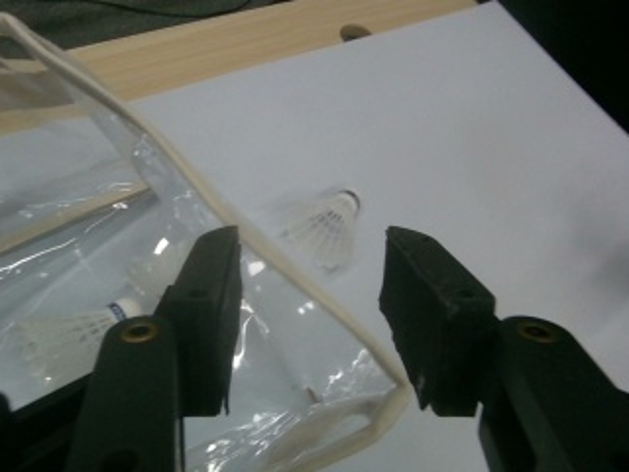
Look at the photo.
Q1. How much jaw opening does the white shuttlecock near (321, 227) require in m?
A1. Approximately 0.055 m.

